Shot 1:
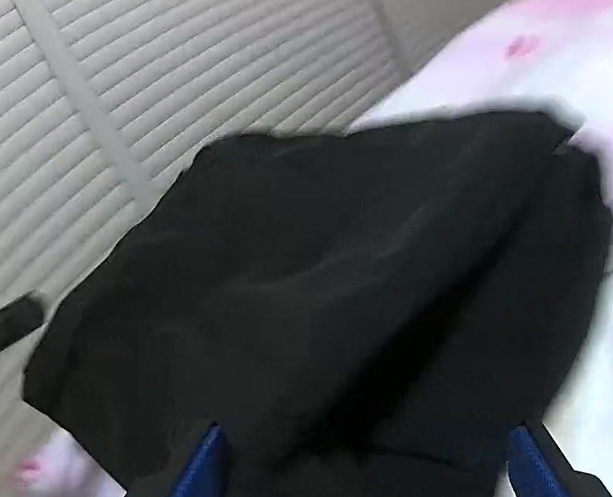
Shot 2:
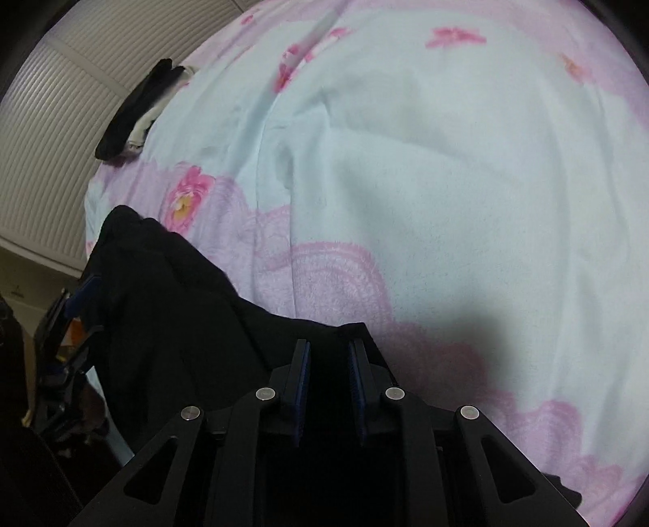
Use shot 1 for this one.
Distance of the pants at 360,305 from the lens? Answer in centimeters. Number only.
14.9

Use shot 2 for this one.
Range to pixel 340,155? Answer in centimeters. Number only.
13.5

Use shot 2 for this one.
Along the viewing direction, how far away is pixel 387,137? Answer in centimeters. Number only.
12.0

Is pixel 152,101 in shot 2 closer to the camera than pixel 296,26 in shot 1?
Yes

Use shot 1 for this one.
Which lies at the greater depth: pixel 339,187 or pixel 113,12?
pixel 113,12

